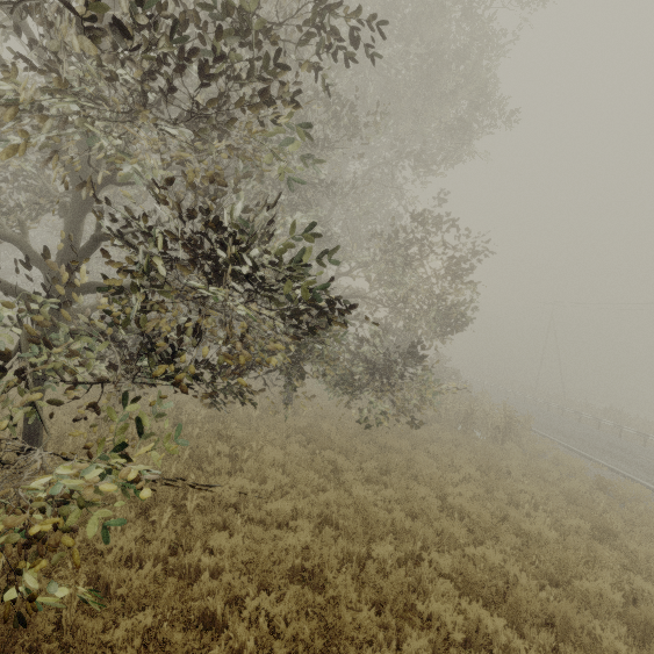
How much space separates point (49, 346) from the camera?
178 inches

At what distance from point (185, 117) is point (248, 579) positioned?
6726 millimetres

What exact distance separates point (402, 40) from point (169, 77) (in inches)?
459

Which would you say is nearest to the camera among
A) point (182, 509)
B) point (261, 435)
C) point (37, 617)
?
point (37, 617)

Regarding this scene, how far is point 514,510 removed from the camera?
29.7 feet

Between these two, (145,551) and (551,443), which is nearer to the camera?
(145,551)

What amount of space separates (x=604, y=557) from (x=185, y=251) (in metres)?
9.41

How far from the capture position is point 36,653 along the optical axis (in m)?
3.79

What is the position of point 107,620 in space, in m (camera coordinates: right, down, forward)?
(-2.53, 3.38, 4.17)

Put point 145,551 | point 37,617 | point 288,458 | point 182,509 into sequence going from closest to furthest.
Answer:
point 37,617 → point 145,551 → point 182,509 → point 288,458

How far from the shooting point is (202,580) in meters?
4.85

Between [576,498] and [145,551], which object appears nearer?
[145,551]

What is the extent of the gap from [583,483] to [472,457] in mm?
4002

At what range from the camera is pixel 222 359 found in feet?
12.6

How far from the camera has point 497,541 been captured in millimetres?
8391

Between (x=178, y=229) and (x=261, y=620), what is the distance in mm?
4711

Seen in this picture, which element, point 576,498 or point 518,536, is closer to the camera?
point 518,536

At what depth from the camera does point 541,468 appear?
12923mm

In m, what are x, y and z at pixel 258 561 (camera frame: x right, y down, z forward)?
(-1.01, 3.44, 5.37)

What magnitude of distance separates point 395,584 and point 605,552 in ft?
16.2

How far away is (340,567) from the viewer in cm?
632

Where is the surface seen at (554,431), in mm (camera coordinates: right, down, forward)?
(13604, 6287, 22497)

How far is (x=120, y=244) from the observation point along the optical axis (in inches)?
182
